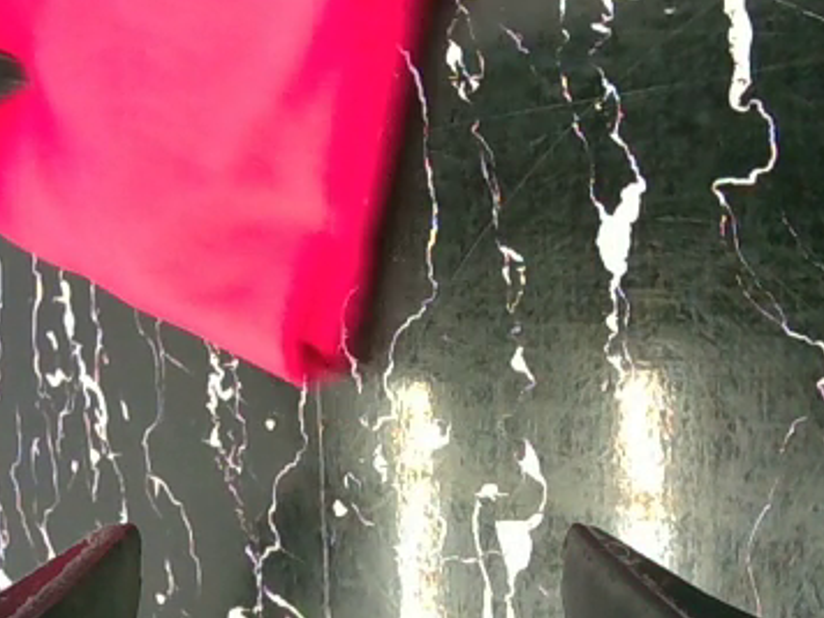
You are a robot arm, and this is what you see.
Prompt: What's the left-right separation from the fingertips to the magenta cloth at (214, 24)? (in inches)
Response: Left: 2.1 in.

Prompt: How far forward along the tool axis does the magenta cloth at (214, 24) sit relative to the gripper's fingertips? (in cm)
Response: About 25.8 cm.

